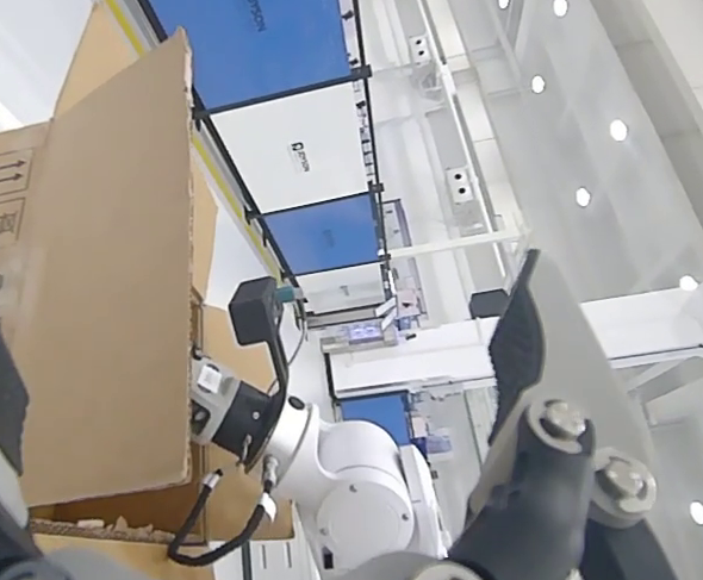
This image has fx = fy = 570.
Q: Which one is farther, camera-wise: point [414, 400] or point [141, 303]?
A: Point [414, 400], it's more distant.
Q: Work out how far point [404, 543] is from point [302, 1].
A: About 2.779 m.
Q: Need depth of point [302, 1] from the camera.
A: Its depth is about 2.702 m.
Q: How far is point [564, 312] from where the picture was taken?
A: Somewhere near 0.111 m.
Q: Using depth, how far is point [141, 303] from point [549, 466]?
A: They're about 0.176 m apart.
